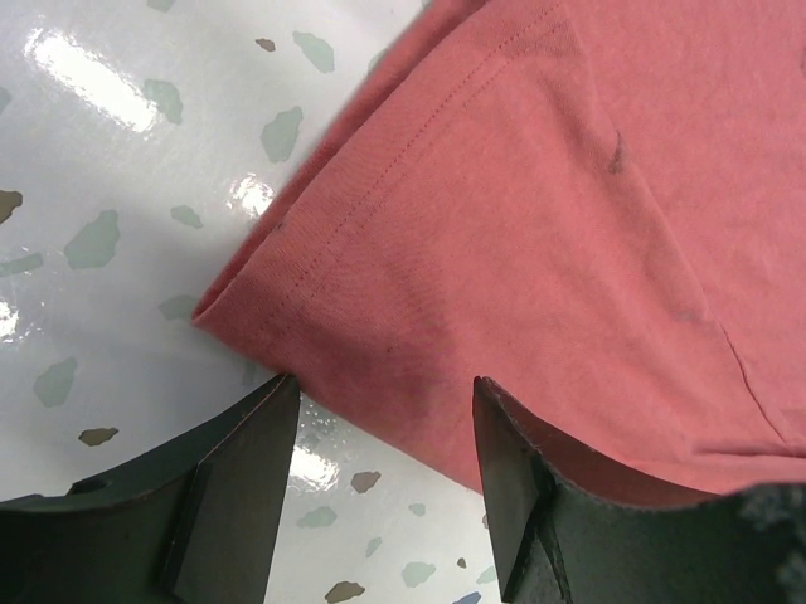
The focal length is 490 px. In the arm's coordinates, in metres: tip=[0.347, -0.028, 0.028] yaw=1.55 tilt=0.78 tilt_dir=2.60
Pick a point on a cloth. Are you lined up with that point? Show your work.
Cloth: pixel (552, 204)
Going straight down, the gripper lands at: (362, 370)
Offset right in the picture ≈ 0.079 m
Offset up in the picture ≈ 0.056 m
Picture right, in the arm's axes = (cos(yaw), sin(yaw)) = (cos(1.55), sin(1.55)) = (0.021, 1.000)
Picture up, in the arm's axes = (-sin(yaw), cos(yaw)) = (-1.000, 0.021)
Move = offset right * picture right + offset up * picture up = 0.079 * (0.021, 1.000) + 0.056 * (-1.000, 0.021) = (-0.054, 0.080) m
New position = tip + move = (0.347, -0.028) + (-0.054, 0.080) = (0.293, 0.052) m
Distance to move = sqrt((-0.054)^2 + 0.080^2) = 0.097 m
Lined up (within 0.02 m)? 0.097 >= 0.02, so no
